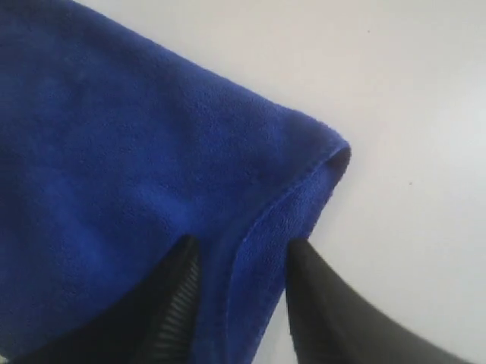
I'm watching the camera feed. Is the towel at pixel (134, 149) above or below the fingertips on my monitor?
Above.
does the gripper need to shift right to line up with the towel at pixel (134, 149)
No.
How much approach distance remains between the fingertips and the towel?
8.1 centimeters.
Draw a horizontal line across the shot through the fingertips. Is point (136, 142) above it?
Yes.
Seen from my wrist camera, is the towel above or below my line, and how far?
Up 1.3 centimeters.
